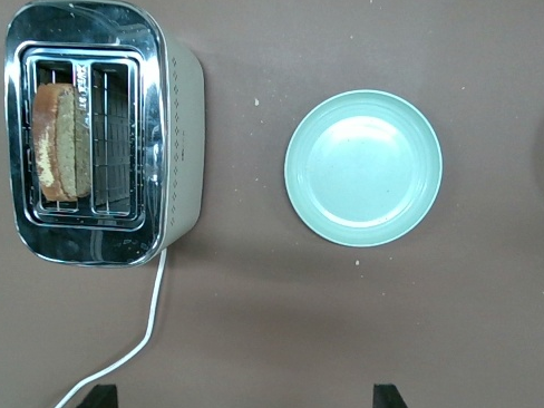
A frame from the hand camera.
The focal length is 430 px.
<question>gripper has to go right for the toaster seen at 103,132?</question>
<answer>No.</answer>
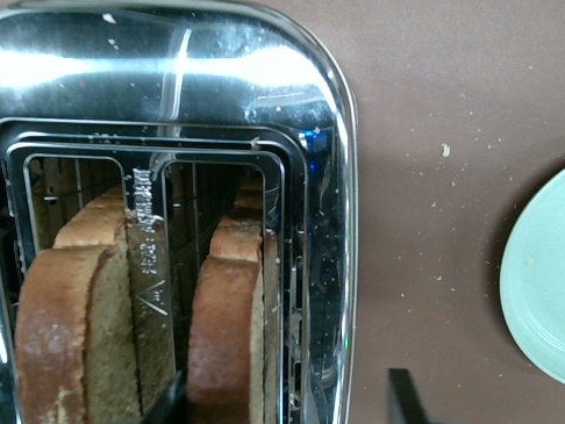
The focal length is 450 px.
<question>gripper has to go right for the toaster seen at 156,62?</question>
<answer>No.</answer>
